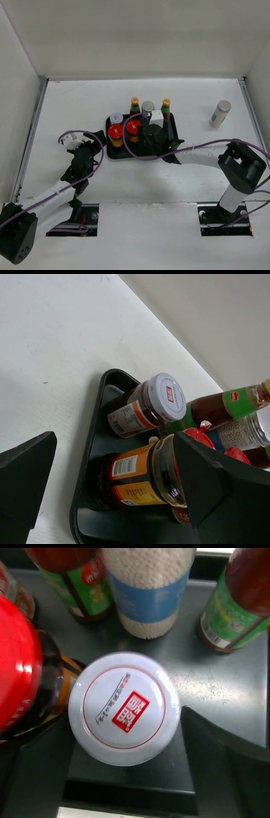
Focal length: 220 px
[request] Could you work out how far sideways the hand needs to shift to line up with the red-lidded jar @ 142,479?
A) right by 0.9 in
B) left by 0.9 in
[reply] A)
